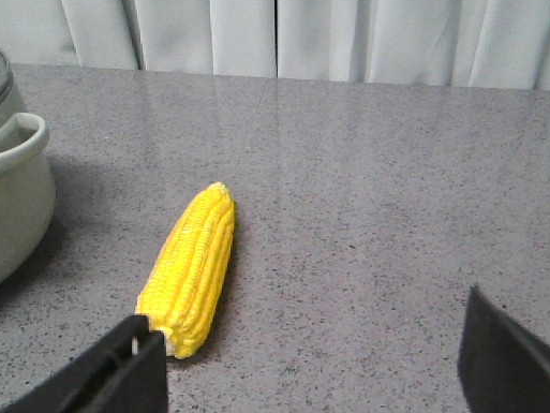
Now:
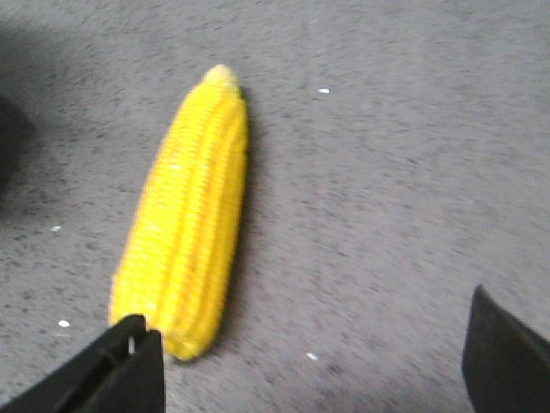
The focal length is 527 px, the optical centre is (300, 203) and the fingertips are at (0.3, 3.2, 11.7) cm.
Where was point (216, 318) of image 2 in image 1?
[208, 323]
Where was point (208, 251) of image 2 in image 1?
[206, 281]
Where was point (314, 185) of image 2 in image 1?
[281, 260]
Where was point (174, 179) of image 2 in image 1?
[185, 238]
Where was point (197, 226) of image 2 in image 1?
[199, 264]
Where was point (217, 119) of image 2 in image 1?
[216, 208]
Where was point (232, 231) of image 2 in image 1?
[222, 273]
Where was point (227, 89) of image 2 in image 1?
[224, 194]
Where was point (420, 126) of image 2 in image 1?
[359, 226]
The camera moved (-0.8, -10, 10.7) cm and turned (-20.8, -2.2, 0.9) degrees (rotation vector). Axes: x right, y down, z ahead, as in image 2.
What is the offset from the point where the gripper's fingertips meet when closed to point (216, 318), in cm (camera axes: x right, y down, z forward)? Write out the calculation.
In image 1: (208, 323)
Lens distortion: small
Without the rotation = (208, 323) rotated by (20.8, 2.2, -0.9) degrees = (231, 130)
Parallax in y = 130 − 318 = -188 px
Pixels from centre = 130 − 203 = -73 px
Depth = (focal length × move down − pixels from centre × move ahead) ÷ parallax = (527 × (-10) − (-73) × 10.7) ÷ (-188) = (-5270 − (-781.1)) ÷ (-188) = -4488.9 ÷ (-188) = 23.9 cm
Right of the camera = (x − centre x) × depth ÷ focal length = (216 − 300) × 23.9 ÷ 527 = -3.8 cm
Down from the camera = (y − centre y) × depth ÷ focal length = (318 − 203) × 23.9 ÷ 527 = 5.2 cm
From the fingertips = (right, down, depth) − fingertips = (-3.8, 5.2, 23.9) − (0.3, 3.2, 11.7) = (-4.1, 2.0, 12.2) cm
Would the fingertips close on that exact spot? no
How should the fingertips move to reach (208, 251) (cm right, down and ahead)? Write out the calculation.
In image 1: (206, 281)
Lens distortion: small
Without the rotation = (206, 281) rotated by (20.8, 2.2, -0.9) degrees = (226, 89)
Parallax in y = 89 − 251 = -162 px
Pixels from centre = 89 − 203 = -114 px
Depth = (focal length × move down − pixels from centre × move ahead) ÷ parallax = (527 × (-10) − (-114) × 10.7) ÷ (-162) = (-5270 − (-1219.8)) ÷ (-162) = -4050.2 ÷ (-162) = 25.0 cm
Right of the camera = (x − centre x) × depth ÷ focal length = (208 − 300) × 25.0 ÷ 527 = -4.4 cm
Down from the camera = (y − centre y) × depth ÷ focal length = (251 − 203) × 25.0 ÷ 527 = 2.3 cm
From the fingertips = (right, down, depth) − fingertips = (-4.4, 2.3, 25.0) − (0.3, 3.2, 11.7) = (-4.7, -0.9, 13.3) cm
Would the fingertips close on that exact spot? no
